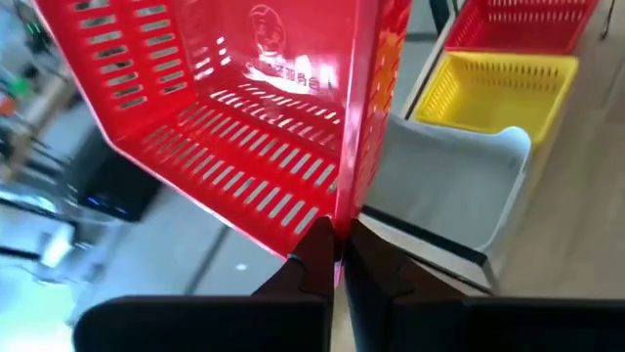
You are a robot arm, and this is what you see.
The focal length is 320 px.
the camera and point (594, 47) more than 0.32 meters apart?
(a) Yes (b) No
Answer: a
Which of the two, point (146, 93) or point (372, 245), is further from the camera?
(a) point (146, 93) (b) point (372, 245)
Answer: a
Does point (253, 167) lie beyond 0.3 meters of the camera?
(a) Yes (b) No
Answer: b
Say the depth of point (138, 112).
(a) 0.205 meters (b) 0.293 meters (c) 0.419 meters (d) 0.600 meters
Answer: a
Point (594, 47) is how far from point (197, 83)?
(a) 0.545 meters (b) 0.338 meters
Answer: a
